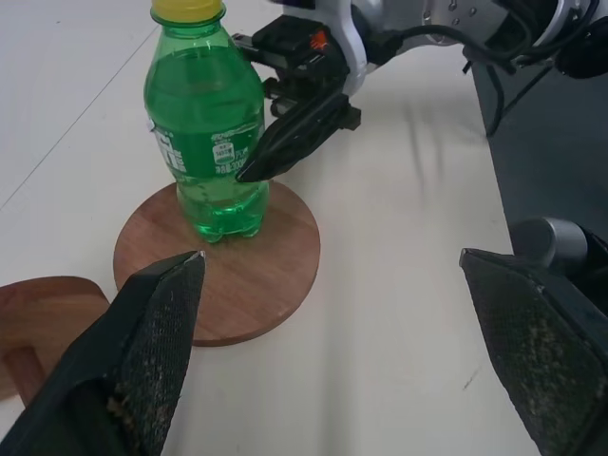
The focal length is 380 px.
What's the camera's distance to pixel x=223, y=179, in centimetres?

It's 20.2 cm away.

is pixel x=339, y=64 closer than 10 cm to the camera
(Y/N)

N.

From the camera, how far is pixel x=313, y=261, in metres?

The depth is 0.255 m.

